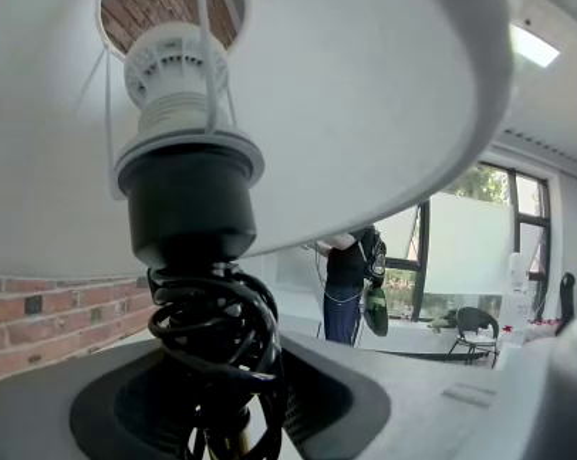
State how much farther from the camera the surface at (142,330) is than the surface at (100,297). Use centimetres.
18.9 cm
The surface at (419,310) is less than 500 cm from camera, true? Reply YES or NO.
YES
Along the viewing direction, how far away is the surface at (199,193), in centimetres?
6.7 cm
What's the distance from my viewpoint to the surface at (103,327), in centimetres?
42.0 cm
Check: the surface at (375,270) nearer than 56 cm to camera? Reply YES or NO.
NO
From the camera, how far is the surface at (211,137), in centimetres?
6.8 cm
